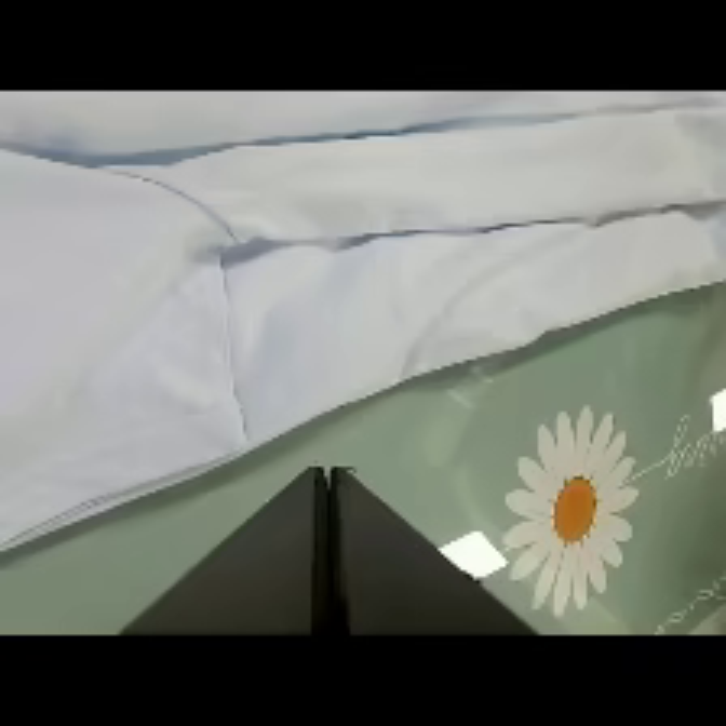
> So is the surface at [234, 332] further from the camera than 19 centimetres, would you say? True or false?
True
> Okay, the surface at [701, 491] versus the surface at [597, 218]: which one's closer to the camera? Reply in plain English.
The surface at [597, 218] is closer.
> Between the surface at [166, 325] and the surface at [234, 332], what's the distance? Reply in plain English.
Straight line: 3.0 centimetres.
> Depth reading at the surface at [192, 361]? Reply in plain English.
About 30.6 centimetres from the camera.
